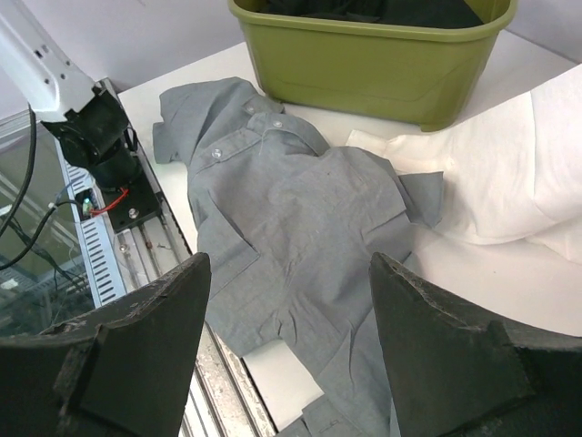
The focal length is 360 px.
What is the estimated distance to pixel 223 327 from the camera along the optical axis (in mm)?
364

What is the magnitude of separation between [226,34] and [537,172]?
0.700 meters

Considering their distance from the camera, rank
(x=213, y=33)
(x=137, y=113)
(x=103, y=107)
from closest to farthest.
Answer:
(x=103, y=107) → (x=137, y=113) → (x=213, y=33)

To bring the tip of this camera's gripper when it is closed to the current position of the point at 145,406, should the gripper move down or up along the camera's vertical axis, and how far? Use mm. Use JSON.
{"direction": "down", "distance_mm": 27}

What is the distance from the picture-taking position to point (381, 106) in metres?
0.526

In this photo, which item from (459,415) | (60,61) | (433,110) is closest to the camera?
(459,415)

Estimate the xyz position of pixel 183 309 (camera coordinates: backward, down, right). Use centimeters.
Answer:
(-10.9, 2.8, -3.4)

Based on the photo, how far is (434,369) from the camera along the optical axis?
0.083 meters

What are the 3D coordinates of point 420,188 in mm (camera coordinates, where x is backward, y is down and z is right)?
(-420, -35, 150)

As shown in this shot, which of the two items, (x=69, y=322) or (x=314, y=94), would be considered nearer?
(x=69, y=322)

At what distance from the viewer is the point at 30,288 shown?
101.1cm

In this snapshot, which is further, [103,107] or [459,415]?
[103,107]

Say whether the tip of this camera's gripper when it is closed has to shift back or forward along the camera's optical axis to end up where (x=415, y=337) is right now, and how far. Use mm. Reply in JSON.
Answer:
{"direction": "back", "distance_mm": 55}

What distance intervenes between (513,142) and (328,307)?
251 mm

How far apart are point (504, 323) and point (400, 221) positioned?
0.983ft

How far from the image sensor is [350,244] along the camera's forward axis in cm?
37.4

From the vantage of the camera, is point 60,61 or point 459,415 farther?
point 60,61

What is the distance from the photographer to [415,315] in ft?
0.311

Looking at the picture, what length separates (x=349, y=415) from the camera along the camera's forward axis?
0.331 metres

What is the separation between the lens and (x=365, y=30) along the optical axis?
0.426 metres

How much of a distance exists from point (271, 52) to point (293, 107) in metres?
0.110

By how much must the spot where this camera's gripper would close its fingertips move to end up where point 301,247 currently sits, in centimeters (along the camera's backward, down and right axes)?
(-24.4, 1.5, 1.0)

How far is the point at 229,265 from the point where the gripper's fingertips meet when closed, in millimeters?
229

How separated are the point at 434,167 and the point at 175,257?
14.49 inches

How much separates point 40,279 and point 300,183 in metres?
0.979

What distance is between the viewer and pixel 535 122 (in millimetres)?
325

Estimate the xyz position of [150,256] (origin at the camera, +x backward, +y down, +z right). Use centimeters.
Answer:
(-47.0, 5.0, -19.0)
